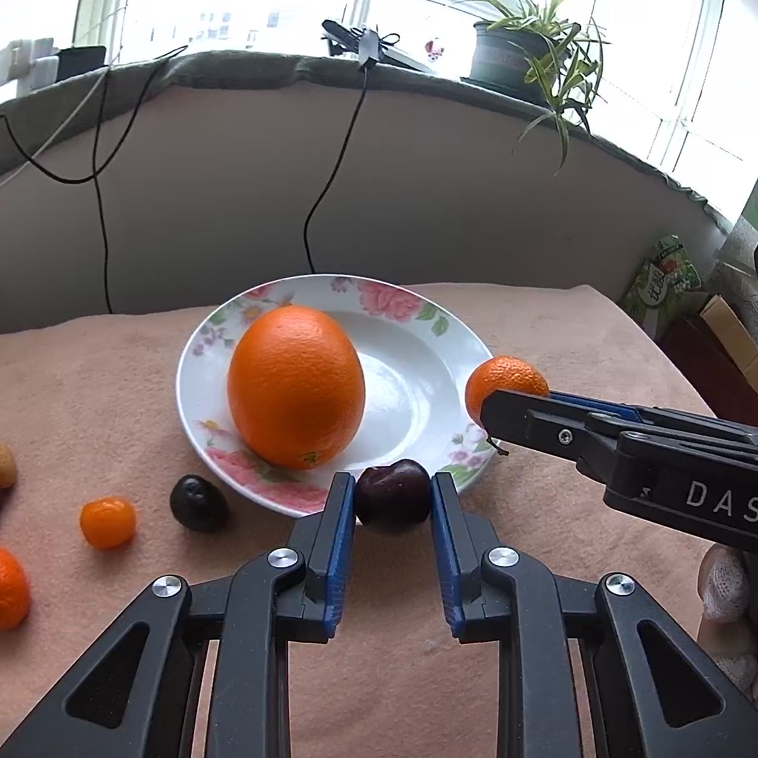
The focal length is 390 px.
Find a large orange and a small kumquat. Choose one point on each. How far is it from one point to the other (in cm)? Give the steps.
Large orange: pixel (296, 384), depth ≈ 14.9 cm
Small kumquat: pixel (107, 520), depth ≈ 12.6 cm
Difference in the image plane ≈ 10.4 cm
Depth difference = 14.9 − 12.6 = 2.3 cm
Total distance = √(difference in the image plane² + depth difference²) = √(10.4² + 2.3²) = 10.7 cm
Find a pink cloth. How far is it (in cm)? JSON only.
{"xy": [85, 395], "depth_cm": 18.2}
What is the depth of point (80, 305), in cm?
32.6
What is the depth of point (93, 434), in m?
0.17
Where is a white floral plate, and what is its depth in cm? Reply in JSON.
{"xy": [400, 306], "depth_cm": 25.9}
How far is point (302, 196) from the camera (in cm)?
36.4
